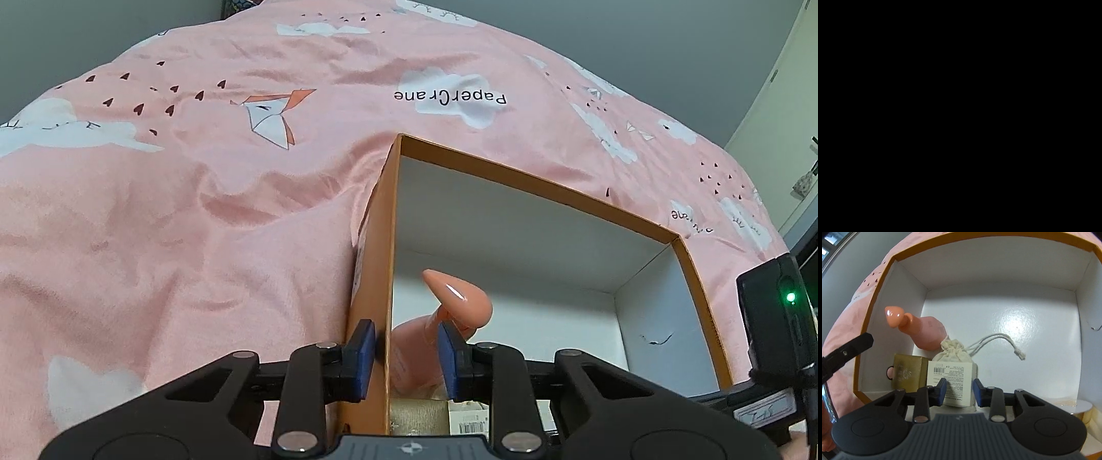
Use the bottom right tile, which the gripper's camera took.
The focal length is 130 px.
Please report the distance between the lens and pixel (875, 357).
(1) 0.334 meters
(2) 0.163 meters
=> 2
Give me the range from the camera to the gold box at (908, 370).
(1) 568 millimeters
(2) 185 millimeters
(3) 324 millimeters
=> 2
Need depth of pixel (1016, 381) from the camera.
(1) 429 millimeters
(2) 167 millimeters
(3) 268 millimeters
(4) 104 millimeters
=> 2
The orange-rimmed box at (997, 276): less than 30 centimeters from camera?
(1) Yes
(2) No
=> 1
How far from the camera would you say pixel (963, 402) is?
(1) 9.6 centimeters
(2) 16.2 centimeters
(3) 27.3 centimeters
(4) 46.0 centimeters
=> 2
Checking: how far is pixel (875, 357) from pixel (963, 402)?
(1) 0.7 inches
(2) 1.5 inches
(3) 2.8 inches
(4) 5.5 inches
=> 4
